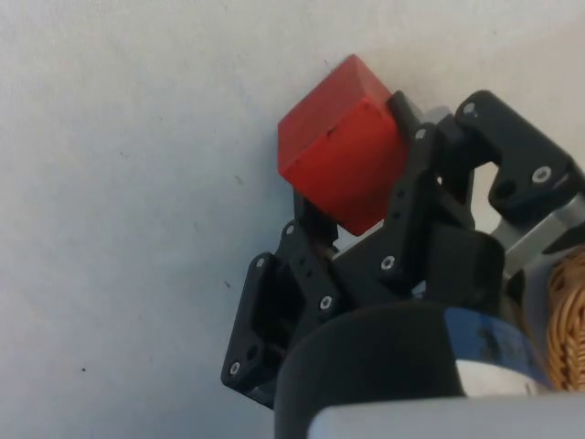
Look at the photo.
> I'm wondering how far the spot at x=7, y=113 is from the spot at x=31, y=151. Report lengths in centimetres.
2.0 centimeters
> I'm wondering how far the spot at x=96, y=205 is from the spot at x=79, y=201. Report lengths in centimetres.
0.8 centimeters
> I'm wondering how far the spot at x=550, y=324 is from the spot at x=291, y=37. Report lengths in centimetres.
18.7 centimeters
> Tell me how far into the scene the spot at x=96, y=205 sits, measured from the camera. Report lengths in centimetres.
29.2 centimeters
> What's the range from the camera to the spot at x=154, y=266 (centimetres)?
31.4 centimeters
